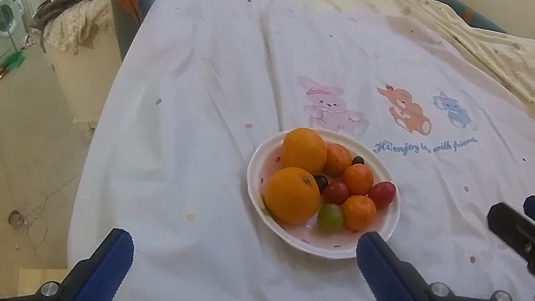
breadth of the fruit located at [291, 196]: 58 mm
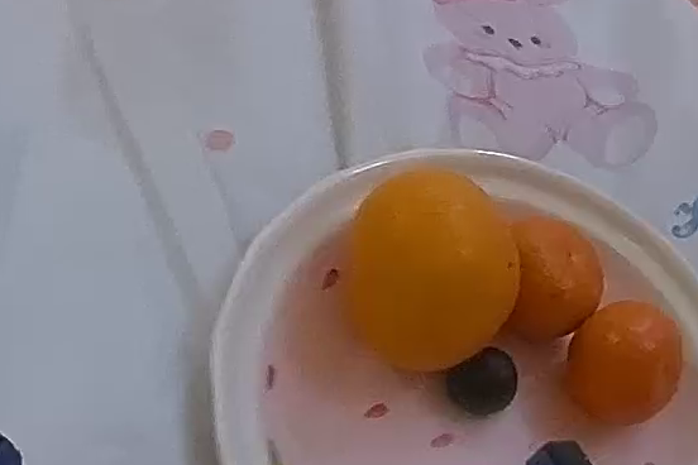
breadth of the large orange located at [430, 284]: 54 mm
